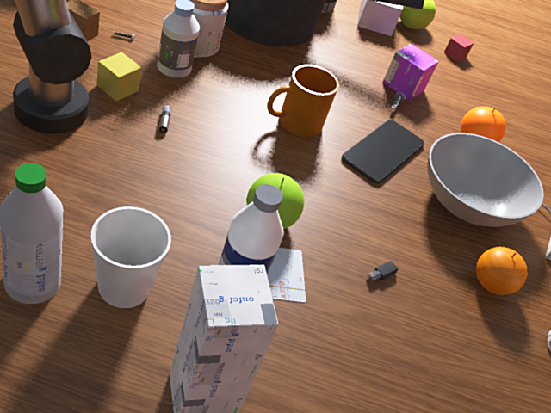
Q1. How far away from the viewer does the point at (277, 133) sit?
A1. Depth: 1102 mm.

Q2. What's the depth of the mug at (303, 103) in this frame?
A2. Looks like 1069 mm.

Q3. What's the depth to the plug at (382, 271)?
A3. The depth is 939 mm.

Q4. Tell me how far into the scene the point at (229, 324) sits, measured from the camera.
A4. Looks like 592 mm.

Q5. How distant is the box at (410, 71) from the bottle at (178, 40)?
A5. They're about 417 mm apart.

